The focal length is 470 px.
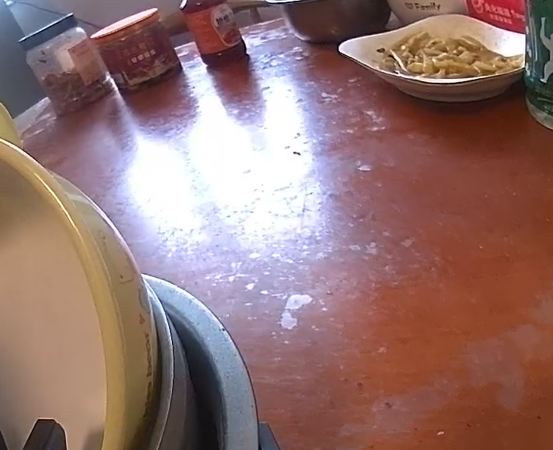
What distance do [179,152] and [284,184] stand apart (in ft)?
0.421

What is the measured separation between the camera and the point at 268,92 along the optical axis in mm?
459

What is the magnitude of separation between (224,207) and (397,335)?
0.501 ft

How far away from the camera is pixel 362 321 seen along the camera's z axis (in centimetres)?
20.4

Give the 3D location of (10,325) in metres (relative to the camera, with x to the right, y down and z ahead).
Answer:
(-0.079, 0.029, 0.121)

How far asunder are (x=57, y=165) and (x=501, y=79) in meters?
0.438

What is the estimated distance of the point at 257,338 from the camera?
20.9 cm

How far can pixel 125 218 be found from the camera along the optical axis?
0.329m

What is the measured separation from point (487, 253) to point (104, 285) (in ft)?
0.641

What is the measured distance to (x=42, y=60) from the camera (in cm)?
58.8

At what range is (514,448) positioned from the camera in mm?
140

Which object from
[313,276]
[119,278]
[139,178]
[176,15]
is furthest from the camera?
[176,15]

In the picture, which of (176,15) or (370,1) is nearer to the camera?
(370,1)

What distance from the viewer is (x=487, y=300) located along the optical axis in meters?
0.196

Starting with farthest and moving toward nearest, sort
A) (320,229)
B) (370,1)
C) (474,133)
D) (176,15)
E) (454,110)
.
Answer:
1. (176,15)
2. (370,1)
3. (454,110)
4. (474,133)
5. (320,229)

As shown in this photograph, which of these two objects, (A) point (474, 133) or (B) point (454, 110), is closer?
(A) point (474, 133)

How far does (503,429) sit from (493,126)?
0.753 ft

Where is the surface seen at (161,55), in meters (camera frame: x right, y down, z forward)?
(-0.142, -0.233, 0.593)

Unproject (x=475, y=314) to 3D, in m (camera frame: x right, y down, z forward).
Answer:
(0.090, 0.035, 0.191)

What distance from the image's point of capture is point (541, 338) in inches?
6.81

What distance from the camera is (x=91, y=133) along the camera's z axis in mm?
518

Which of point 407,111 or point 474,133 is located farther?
point 407,111
